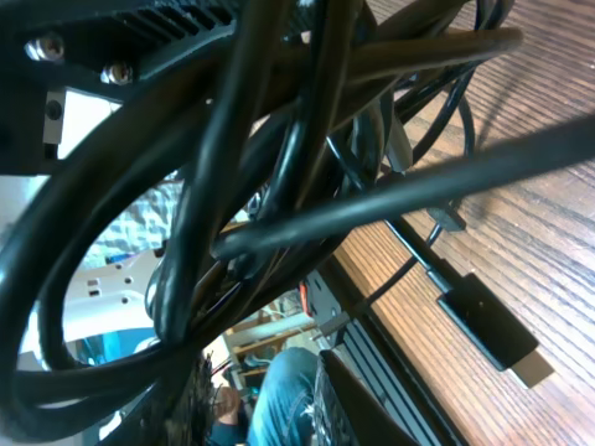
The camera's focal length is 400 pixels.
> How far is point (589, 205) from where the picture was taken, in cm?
Approximately 17.9 centimetres.
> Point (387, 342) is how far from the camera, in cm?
Maybe 35.5 centimetres.
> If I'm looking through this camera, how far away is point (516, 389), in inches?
Looks like 9.3 inches.
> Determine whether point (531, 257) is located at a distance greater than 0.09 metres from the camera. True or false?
true
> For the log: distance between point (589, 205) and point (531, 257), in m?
Somewhere around 0.040 metres.
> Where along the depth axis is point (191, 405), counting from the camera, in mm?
About 74 millimetres.
